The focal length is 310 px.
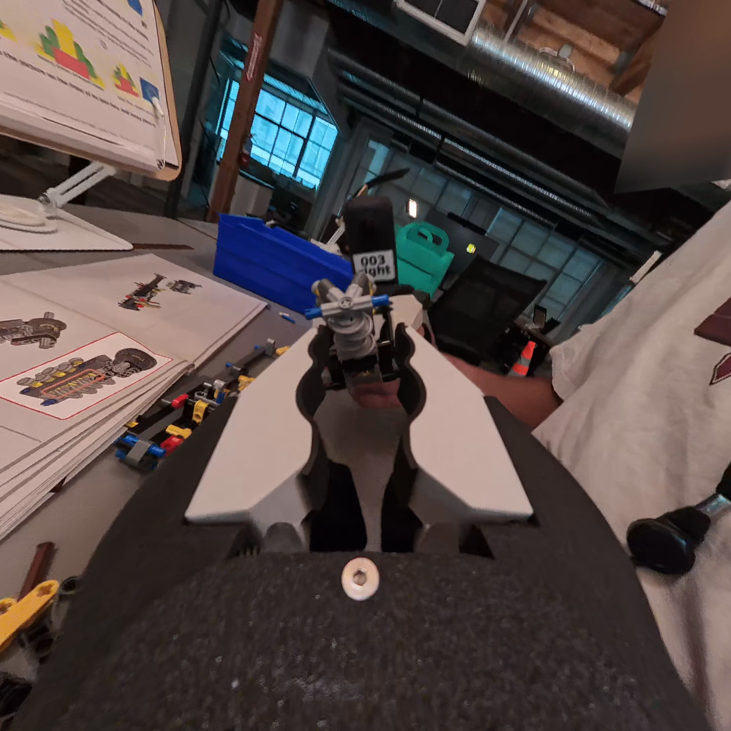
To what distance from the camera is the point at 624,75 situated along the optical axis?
9.655 ft

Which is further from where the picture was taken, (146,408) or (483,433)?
(146,408)

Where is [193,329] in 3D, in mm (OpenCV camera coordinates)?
(-197, -41, 353)

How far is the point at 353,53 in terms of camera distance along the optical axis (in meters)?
4.610

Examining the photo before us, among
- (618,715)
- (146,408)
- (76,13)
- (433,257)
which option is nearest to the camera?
(618,715)

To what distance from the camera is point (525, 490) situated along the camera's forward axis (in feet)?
0.222

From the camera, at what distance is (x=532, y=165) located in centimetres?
464.6

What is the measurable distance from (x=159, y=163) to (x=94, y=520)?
47.9 centimetres

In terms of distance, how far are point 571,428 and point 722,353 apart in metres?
0.113

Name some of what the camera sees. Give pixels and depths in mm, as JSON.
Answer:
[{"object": "open instruction booklet", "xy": [99, 336], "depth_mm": 256}, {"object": "blue bin", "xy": [273, 261], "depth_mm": 531}]

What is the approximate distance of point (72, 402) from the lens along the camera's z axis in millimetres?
202

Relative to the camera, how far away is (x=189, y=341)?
329 mm

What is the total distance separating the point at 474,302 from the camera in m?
1.438

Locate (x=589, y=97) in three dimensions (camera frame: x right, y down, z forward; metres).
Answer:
(2.035, -2.432, 2.781)

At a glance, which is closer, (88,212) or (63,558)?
(63,558)

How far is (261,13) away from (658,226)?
5722 millimetres

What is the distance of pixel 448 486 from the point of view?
0.068 m

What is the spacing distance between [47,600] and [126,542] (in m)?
0.120
